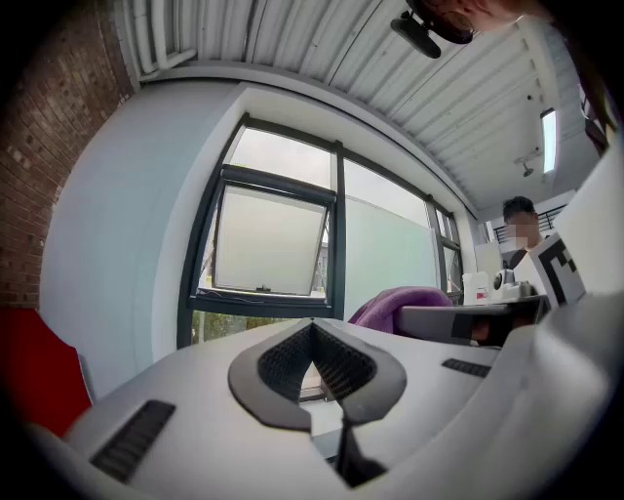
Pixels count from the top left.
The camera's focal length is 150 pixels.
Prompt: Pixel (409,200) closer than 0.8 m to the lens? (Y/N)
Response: N

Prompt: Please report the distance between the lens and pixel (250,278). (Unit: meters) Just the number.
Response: 1.04

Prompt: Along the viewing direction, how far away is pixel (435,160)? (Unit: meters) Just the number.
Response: 1.44

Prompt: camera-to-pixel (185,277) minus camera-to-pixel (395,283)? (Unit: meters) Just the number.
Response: -0.67

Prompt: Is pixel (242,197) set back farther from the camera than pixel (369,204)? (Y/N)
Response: N

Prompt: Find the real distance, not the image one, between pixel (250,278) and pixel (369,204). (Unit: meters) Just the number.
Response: 1.23

